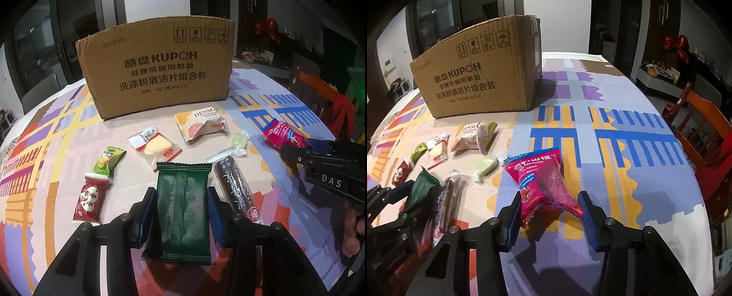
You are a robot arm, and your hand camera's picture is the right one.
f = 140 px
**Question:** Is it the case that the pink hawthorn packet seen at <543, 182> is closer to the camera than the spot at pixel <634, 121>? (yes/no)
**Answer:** yes

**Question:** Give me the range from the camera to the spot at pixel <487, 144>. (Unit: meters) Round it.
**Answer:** about 0.17 meters

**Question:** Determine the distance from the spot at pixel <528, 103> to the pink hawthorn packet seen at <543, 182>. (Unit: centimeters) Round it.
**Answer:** about 15 centimeters

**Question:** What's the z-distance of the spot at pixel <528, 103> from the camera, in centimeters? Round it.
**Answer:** about 21 centimeters

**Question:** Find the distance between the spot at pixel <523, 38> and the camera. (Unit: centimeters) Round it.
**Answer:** about 12 centimeters

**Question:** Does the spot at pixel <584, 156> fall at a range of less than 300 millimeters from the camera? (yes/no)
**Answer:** yes

